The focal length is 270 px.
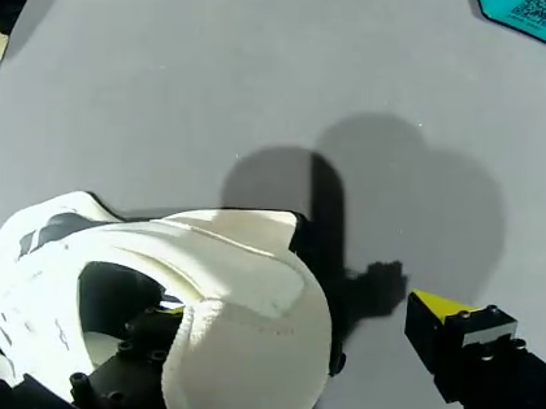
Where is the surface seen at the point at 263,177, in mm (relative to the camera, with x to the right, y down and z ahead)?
(-6, -16, 157)

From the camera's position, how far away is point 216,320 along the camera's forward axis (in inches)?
2.54

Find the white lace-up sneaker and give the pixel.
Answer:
[238,286]

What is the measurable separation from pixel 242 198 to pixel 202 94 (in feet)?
0.235

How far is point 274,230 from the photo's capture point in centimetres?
13.6

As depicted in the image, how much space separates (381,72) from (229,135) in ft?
0.329

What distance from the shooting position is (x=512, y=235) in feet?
0.434

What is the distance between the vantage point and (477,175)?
0.137 m

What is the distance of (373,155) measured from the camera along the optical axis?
0.147 metres

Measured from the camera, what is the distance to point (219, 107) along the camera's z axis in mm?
160

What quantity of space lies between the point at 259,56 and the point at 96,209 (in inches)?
5.97

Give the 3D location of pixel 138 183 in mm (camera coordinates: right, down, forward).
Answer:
(-91, -13, 169)

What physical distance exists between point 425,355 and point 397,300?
66mm

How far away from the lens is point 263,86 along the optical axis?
6.15 inches

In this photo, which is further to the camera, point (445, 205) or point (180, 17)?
point (180, 17)

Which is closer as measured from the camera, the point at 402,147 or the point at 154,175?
the point at 402,147

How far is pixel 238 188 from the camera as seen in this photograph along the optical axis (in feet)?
0.522
